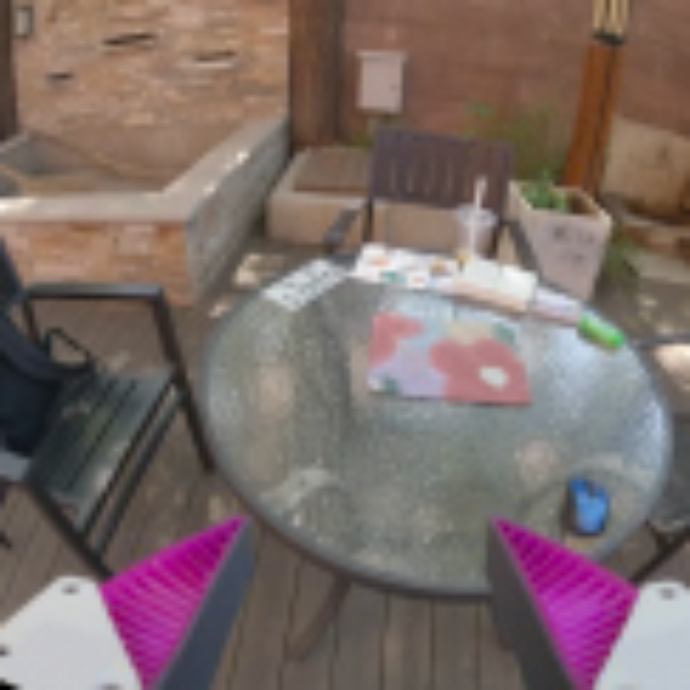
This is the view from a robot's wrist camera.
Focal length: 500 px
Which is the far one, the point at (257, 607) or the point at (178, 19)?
The point at (178, 19)
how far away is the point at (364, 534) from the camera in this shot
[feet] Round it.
2 feet
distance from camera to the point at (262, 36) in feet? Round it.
10 feet
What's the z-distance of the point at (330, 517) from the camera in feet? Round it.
2 feet
